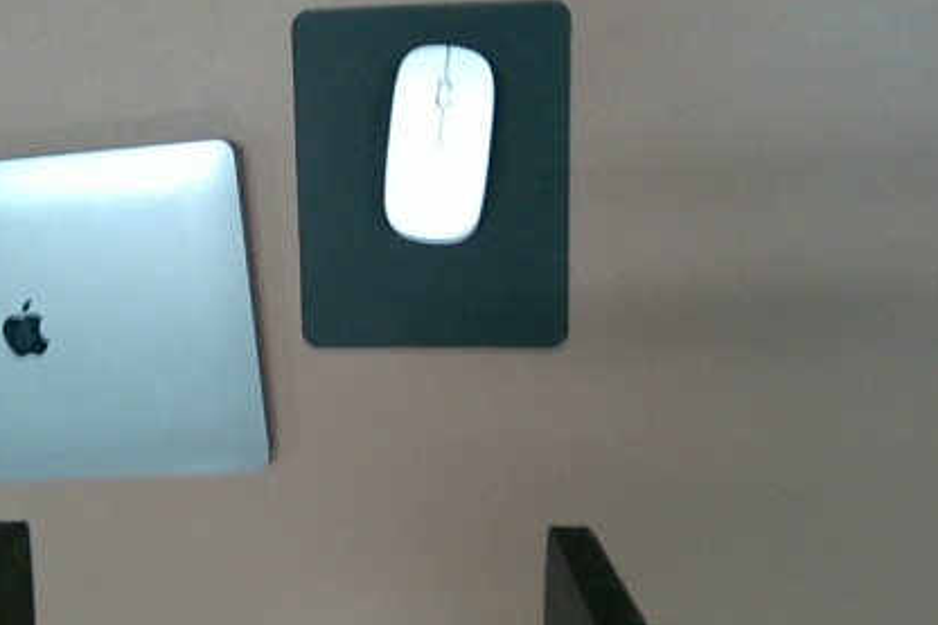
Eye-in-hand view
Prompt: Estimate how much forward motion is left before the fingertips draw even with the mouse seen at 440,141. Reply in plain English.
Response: 357 millimetres in the pointing direction.

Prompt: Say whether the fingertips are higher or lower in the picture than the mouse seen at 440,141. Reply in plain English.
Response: The fingertips are lower in the picture.

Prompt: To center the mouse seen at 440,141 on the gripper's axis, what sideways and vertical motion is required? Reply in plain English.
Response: 67 millimetres right and 89 millimetres up should do it.

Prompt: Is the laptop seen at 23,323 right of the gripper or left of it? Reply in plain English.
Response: Left, I think.

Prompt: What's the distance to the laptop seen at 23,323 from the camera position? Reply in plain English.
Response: It's about 564 millimetres away.

